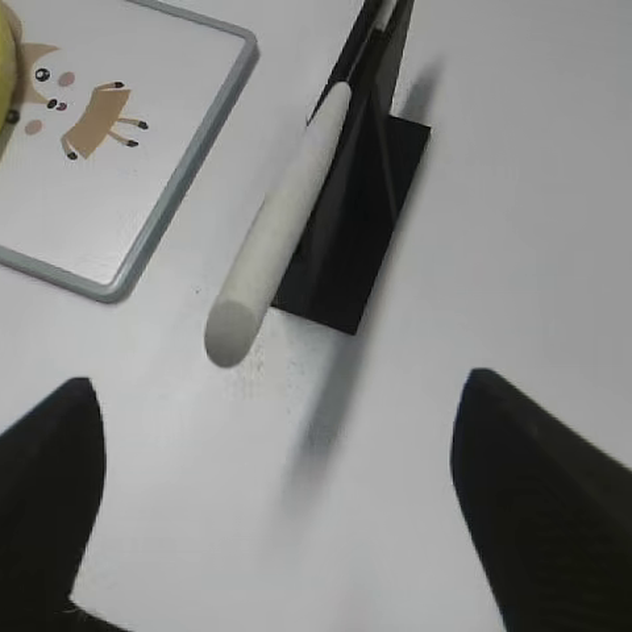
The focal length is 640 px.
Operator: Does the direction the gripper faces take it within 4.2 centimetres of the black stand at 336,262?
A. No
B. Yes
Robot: A
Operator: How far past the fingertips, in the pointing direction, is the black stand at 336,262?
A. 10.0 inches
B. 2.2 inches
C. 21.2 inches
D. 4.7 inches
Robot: A
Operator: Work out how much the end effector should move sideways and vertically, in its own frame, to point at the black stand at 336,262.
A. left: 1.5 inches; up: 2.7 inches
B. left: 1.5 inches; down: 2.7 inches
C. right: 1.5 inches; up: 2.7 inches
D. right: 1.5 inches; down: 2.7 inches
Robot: D
